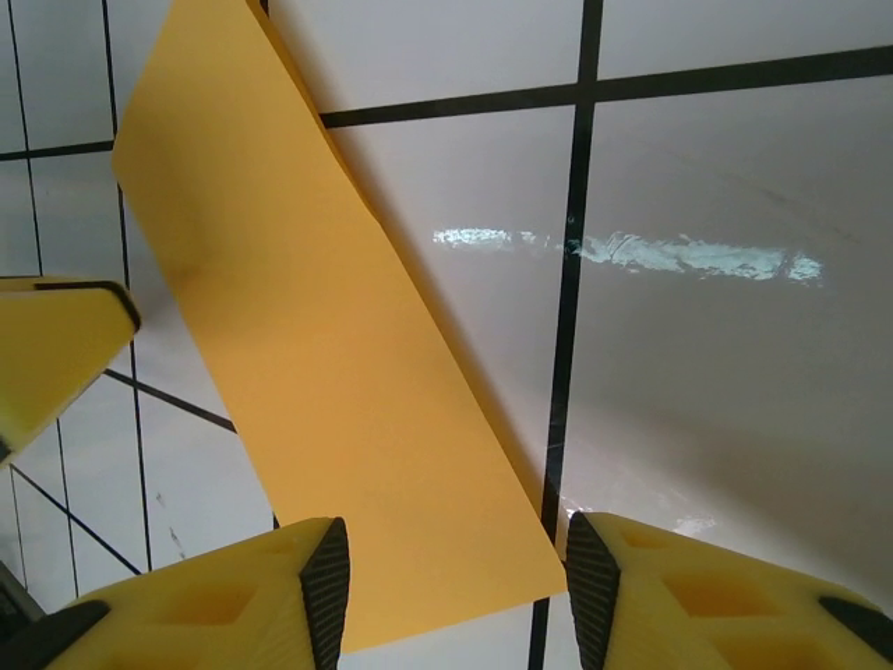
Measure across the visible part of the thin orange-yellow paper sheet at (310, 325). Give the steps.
Actual size ~ 20.2 cm
Opposite edges: (162, 31), (460, 621)
Apparent size = sqrt((460 - 162)**2 + (621 - 31)**2) = 661 px
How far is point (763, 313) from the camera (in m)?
0.092
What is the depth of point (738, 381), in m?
0.096
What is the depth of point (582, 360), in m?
0.113
